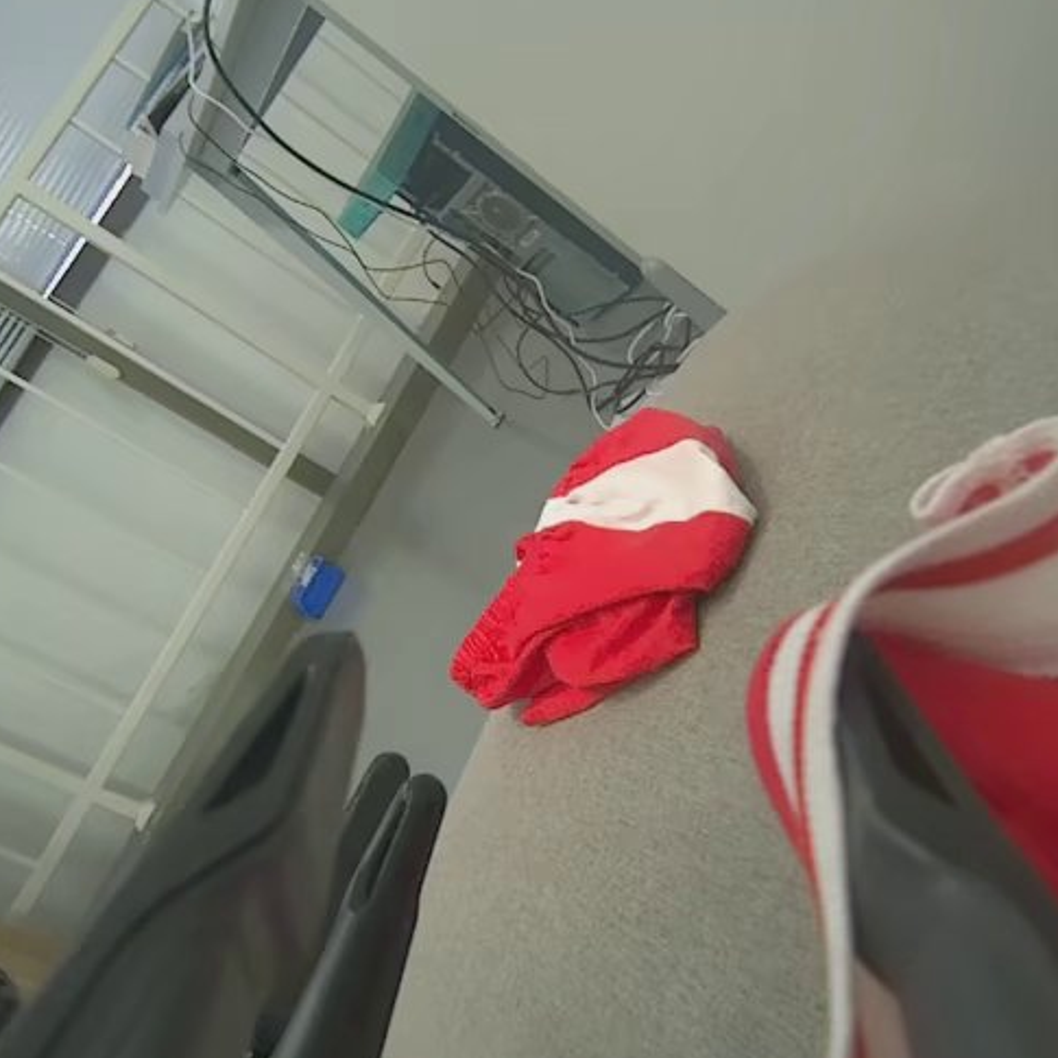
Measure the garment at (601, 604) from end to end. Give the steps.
Real span ≈ 16.9 cm
Edge pixels: (533, 723), (703, 426)
Span in the image = √((703 − 533)² + (723 − 426)²) = 342 px
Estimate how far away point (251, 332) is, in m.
2.483
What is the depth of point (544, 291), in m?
1.683
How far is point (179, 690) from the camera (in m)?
2.451
